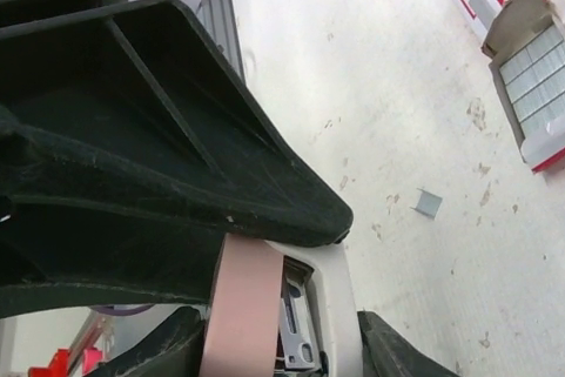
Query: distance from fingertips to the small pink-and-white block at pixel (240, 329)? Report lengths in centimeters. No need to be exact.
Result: 4 centimeters.
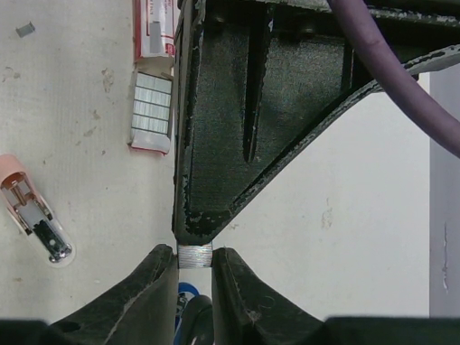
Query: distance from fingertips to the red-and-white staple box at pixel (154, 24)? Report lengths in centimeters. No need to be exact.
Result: 27 centimeters.
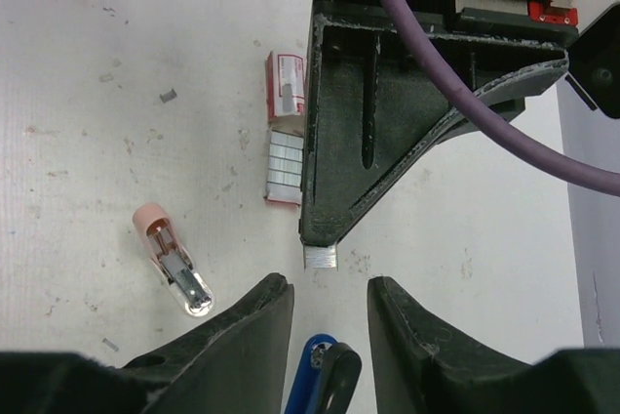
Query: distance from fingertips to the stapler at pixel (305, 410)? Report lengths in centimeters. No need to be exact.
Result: 27 centimeters.
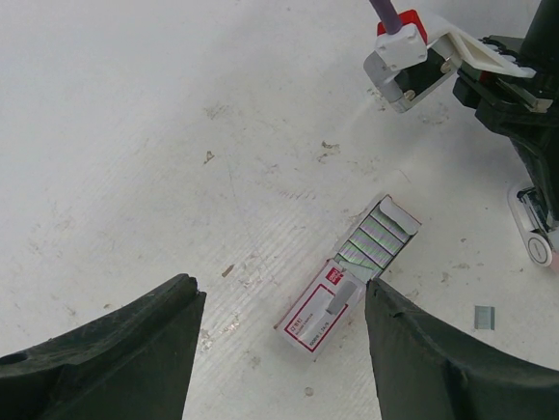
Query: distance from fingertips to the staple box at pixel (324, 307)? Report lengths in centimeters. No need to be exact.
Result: 16 centimeters.
